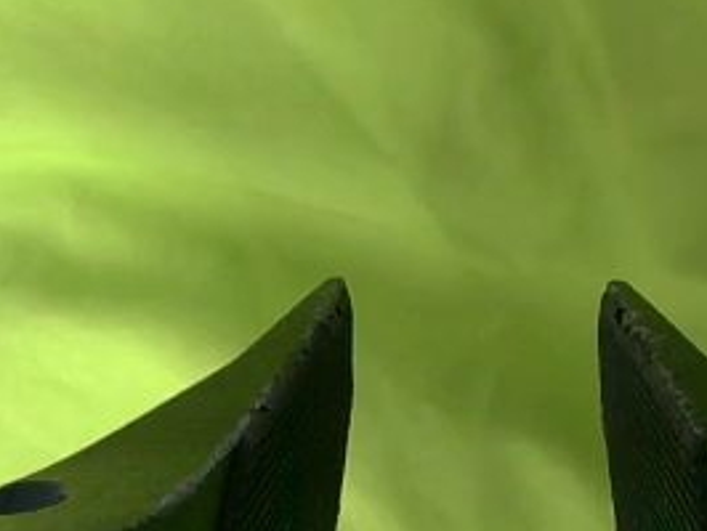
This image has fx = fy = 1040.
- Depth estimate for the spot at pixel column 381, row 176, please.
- 0.173 m.
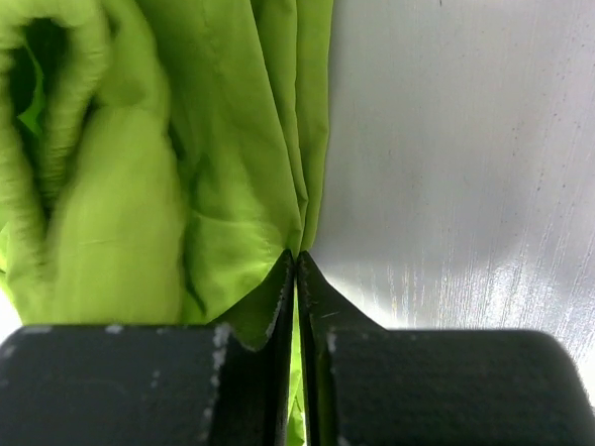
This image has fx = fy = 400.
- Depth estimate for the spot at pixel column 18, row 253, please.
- 0.154 m.
